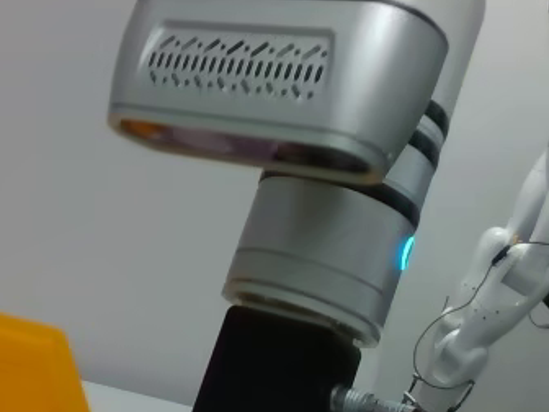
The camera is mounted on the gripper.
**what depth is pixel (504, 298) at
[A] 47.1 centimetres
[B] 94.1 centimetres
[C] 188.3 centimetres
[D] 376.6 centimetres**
C

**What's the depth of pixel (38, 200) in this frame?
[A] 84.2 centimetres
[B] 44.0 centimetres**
A

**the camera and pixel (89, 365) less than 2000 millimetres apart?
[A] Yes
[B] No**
A

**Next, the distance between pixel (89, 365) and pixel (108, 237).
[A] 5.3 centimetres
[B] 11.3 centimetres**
B

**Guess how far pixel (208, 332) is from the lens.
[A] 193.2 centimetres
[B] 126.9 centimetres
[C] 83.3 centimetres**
C

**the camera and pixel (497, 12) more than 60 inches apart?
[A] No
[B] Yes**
B

